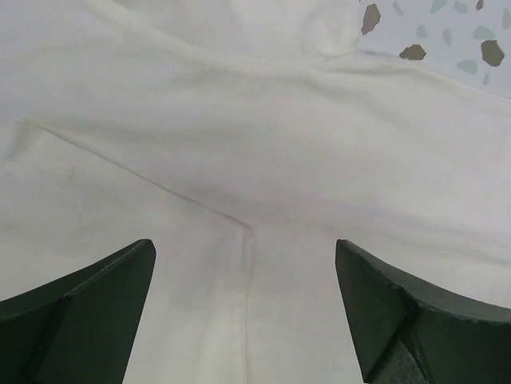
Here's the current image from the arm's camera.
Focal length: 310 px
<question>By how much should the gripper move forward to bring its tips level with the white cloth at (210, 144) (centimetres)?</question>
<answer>About 9.1 centimetres along the axis.</answer>
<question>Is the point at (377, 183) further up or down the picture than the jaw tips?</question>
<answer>In the picture, the point at (377, 183) appears further up.</answer>
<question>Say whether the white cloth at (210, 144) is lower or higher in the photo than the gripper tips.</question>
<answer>The white cloth at (210, 144) is higher in the photo.</answer>
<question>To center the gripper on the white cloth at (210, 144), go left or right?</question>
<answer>Easy: left.</answer>
